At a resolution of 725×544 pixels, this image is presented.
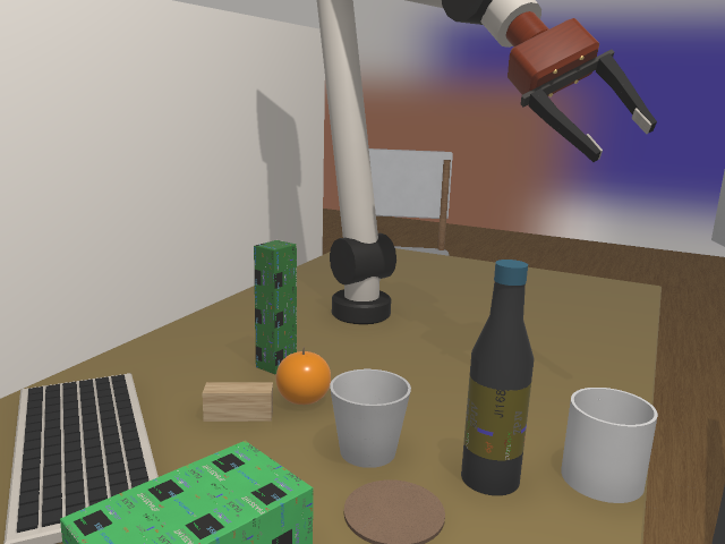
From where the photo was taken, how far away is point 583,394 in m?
0.676

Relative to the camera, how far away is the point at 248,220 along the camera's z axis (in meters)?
1.378

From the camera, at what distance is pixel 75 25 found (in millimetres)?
916

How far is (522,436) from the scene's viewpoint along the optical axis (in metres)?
0.625

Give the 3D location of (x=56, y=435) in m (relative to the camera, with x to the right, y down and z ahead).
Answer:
(-0.329, 0.176, 0.682)

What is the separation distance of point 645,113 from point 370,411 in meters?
0.424

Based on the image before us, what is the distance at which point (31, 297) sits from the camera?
3.007 feet

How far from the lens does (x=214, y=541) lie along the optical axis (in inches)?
18.19

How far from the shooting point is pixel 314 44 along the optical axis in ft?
4.975

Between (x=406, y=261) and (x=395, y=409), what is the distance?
2.793 feet

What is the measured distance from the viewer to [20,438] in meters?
0.680

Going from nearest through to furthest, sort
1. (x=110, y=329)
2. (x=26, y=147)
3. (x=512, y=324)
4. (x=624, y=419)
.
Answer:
(x=512, y=324), (x=624, y=419), (x=26, y=147), (x=110, y=329)

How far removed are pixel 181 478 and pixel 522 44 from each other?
568mm

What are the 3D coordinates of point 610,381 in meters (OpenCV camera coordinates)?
(0.348, 0.154, 0.893)

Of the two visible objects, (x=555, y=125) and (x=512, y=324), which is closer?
(x=512, y=324)

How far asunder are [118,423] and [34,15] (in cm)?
56.1
